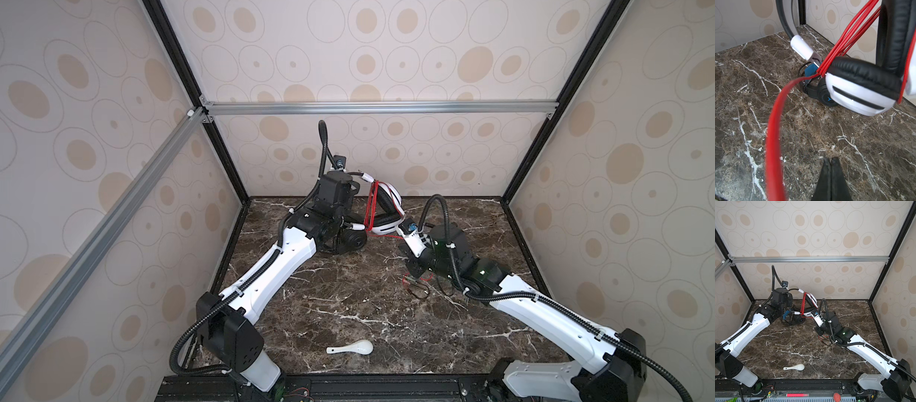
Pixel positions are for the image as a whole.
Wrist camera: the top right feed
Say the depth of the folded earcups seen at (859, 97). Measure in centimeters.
11.9 cm

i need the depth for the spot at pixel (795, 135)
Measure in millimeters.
358 mm

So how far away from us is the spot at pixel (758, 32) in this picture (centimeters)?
63.8 cm

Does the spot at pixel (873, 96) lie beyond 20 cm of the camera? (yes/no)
no

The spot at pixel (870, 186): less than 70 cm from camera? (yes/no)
yes

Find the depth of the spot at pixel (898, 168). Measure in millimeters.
309 mm

